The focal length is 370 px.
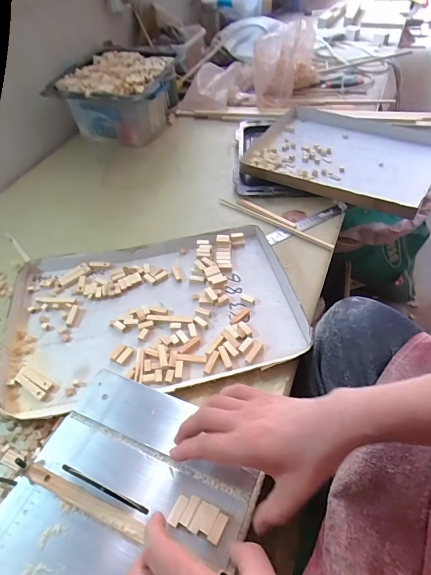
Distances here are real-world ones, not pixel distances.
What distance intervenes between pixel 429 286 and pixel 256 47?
1.064 m

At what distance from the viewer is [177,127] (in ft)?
3.655

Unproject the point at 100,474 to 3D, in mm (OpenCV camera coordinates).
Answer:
(-121, 196, 382)

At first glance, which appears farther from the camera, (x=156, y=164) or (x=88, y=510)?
(x=156, y=164)

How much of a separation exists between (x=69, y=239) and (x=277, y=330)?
50.3cm

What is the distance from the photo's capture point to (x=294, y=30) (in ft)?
3.489

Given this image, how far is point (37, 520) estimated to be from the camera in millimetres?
355

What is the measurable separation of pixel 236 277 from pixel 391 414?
399mm

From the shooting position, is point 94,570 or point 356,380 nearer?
point 94,570

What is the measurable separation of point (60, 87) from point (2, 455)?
2.815 feet

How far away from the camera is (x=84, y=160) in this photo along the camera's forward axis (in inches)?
39.97

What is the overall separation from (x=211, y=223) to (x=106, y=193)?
305 mm

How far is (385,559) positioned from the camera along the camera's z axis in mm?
359

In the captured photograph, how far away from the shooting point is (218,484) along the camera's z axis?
1.200ft

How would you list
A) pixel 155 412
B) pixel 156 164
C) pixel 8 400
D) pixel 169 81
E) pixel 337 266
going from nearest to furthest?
pixel 155 412
pixel 8 400
pixel 156 164
pixel 169 81
pixel 337 266

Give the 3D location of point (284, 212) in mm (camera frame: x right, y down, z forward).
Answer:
(150, -164, 794)

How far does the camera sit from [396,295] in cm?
139.2

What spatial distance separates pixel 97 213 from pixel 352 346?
2.141 ft

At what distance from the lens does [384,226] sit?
1024 millimetres

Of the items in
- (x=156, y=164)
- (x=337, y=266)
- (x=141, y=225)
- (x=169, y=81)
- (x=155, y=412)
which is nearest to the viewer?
(x=155, y=412)

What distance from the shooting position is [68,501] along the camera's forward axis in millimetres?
360

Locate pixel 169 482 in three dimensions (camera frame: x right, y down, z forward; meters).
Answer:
(-0.046, 0.198, 0.371)
